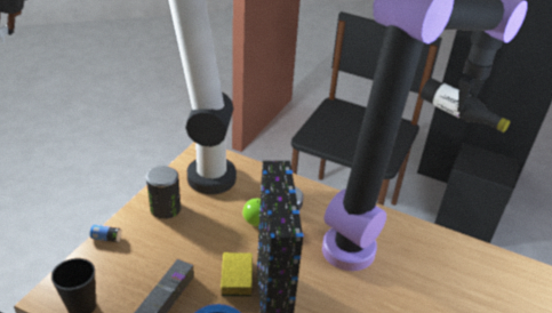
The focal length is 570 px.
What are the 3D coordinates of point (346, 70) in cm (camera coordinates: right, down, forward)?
(30.1, -36.3, 243.5)

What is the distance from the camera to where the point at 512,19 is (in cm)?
124.3

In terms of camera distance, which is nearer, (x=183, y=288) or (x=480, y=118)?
(x=183, y=288)

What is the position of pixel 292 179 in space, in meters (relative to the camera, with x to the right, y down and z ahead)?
(0.029, 0.043, 1.029)

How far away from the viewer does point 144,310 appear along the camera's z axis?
3.638 feet

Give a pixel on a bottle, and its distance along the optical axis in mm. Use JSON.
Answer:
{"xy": [469, 109], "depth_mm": 1410}

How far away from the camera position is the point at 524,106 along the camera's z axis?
2.454 metres

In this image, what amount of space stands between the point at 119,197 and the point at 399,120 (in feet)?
6.001

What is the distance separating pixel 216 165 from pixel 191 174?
7.7 cm

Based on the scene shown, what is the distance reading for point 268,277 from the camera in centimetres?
97.2

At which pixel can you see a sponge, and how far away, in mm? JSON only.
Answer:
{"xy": [237, 274], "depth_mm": 1202}

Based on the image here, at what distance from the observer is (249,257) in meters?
1.243

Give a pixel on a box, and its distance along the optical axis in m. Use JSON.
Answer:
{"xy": [158, 303], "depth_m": 1.124}

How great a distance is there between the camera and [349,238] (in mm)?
1222

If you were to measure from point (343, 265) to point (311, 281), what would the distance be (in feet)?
0.267

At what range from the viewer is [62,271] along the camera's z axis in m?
1.121

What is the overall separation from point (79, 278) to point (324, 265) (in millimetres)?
517

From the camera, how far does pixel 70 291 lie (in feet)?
3.507
